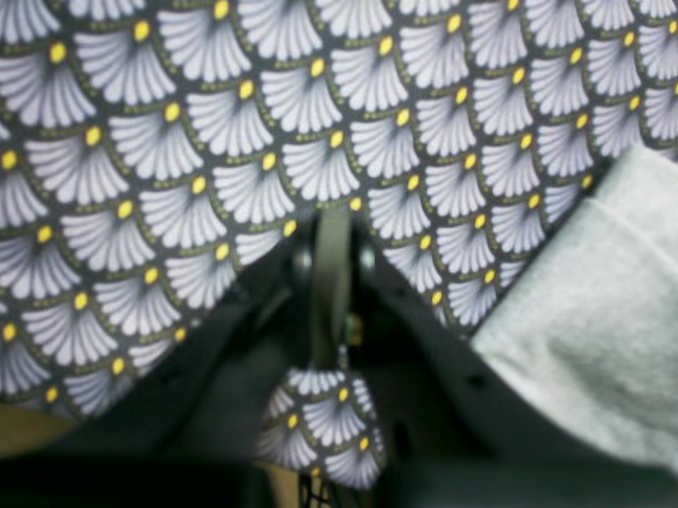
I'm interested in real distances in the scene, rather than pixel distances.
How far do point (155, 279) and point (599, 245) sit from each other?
18.6 centimetres

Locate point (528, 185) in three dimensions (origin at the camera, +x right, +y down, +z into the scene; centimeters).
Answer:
(8.6, -3.1, 17.9)

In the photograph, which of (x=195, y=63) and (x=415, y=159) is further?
(x=415, y=159)

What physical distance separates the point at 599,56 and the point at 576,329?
0.121 m

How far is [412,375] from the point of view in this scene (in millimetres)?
74

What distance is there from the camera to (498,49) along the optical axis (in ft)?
0.529

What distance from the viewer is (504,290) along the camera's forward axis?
0.189 meters

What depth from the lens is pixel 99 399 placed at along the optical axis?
151 millimetres

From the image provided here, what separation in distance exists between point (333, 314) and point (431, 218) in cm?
8.6

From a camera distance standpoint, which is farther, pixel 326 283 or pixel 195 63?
pixel 195 63

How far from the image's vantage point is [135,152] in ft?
0.454

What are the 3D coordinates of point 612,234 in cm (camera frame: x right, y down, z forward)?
(11.5, -0.8, 16.6)

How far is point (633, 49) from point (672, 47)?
2.2cm

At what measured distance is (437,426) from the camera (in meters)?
0.066

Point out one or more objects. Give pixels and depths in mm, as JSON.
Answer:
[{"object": "T-shirt", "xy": [626, 324], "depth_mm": 175}]

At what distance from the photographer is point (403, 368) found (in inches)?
3.06

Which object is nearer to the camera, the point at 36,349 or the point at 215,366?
the point at 215,366

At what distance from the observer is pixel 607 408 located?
203mm
